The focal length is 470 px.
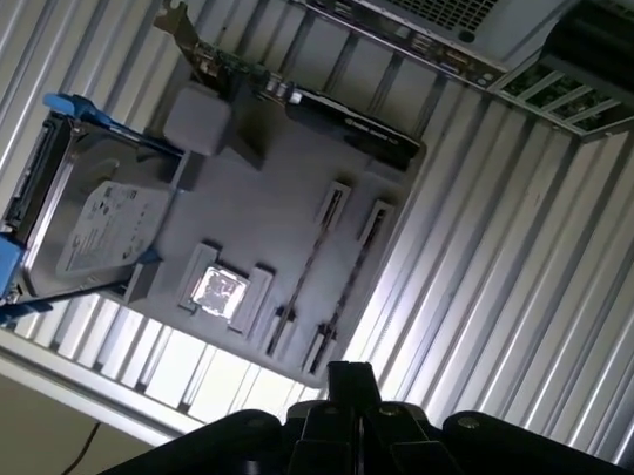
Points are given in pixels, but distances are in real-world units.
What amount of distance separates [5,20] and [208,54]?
21.4cm

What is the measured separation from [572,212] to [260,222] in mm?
251

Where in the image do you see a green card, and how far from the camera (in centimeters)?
(352, 124), 29.3 centimeters

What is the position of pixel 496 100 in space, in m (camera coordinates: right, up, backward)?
(0.144, 0.110, -0.369)

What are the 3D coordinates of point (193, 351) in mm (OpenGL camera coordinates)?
(-102, -93, -381)

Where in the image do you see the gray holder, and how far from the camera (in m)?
[258, 195], 0.367 m

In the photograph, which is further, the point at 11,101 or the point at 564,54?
the point at 11,101

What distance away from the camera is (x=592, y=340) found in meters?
0.38

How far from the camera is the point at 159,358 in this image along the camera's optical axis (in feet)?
1.25

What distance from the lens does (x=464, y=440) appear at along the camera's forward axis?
0.337 ft

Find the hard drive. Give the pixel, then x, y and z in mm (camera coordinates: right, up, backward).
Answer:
(94, 223), at (-129, 8, -268)

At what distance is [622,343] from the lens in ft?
1.23

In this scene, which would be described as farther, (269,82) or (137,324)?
(137,324)

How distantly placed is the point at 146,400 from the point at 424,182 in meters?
0.29

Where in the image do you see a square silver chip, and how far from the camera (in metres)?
(220,289), 0.360 metres

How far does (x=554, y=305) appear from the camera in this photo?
1.231 ft

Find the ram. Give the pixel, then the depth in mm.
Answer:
[348, 286], 370 mm

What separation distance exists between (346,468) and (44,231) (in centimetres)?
20.5

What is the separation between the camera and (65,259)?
10.06 inches

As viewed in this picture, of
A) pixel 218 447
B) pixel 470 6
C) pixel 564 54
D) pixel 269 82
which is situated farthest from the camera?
pixel 269 82

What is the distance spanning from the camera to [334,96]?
37.1 centimetres

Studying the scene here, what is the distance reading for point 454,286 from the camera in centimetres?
37.6
